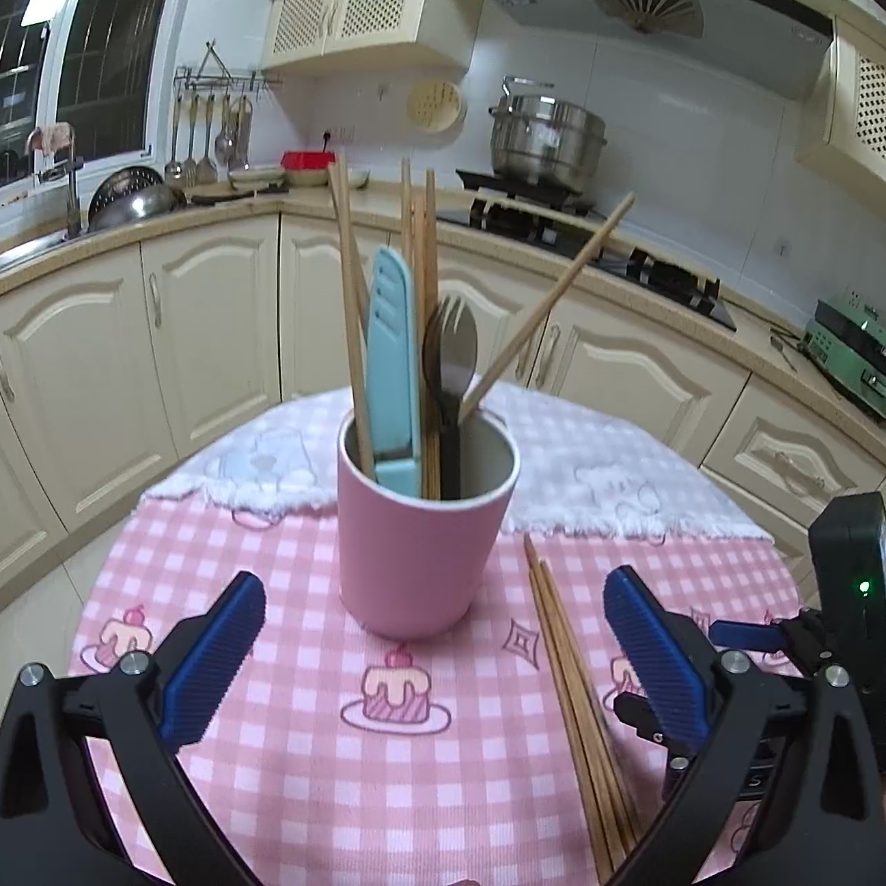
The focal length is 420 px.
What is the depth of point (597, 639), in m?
0.23
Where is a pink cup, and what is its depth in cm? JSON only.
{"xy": [425, 537], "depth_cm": 16.2}
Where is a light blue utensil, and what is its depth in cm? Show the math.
Location: (394, 367)
Opposite edges: (365, 373), (419, 371)
Apparent span = sqrt((419 - 365)^2 + (373 - 371)^2) = 54 px
True span ≈ 2.5 cm
Depth = focal length * true span / apparent span = 420 * 2.5 / 54 = 19.4 cm
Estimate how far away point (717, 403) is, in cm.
65.5
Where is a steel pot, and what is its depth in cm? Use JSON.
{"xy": [545, 141], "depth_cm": 74.7}
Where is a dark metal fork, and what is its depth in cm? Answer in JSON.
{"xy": [452, 360], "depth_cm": 20.0}
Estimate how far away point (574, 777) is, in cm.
16.3
